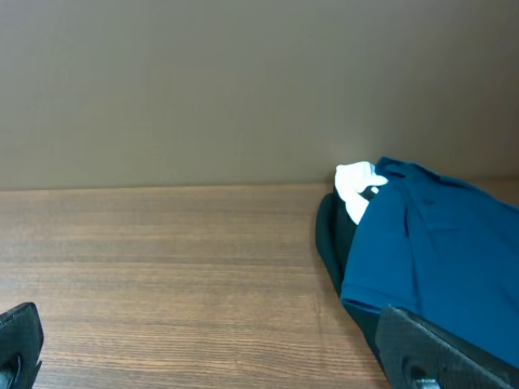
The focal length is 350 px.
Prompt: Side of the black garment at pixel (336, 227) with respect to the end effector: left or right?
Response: Easy: right.

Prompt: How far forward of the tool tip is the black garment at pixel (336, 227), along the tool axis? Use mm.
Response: That'd be 328 millimeters.

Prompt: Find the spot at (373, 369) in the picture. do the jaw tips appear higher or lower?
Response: In the picture, the jaw tips appear higher than the spot at (373, 369).

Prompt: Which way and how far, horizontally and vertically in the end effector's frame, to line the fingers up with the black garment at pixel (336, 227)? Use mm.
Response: You'd move 154 millimeters right and 159 millimeters down.

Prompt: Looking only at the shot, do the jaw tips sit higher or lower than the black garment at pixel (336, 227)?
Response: The jaw tips are lower in the shot.

